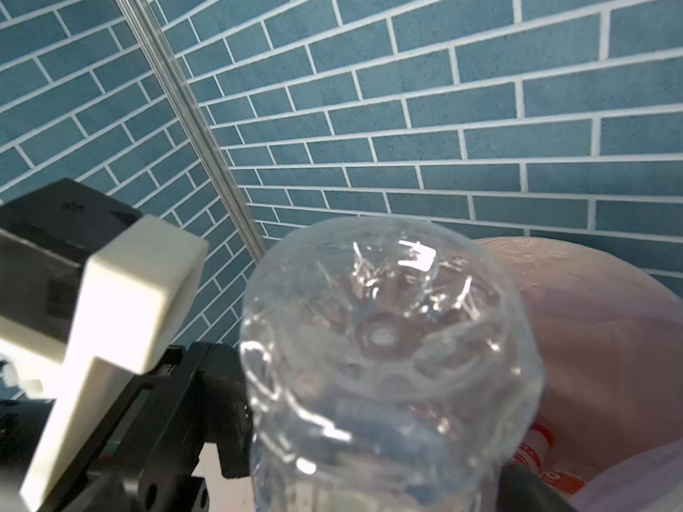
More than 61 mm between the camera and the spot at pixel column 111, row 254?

yes

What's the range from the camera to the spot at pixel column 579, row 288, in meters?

0.372 m

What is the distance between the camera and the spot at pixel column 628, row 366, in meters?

0.358 m

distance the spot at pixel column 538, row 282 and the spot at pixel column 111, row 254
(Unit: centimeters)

40.3 cm

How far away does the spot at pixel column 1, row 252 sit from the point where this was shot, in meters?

0.082 m

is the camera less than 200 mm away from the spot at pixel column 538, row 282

no

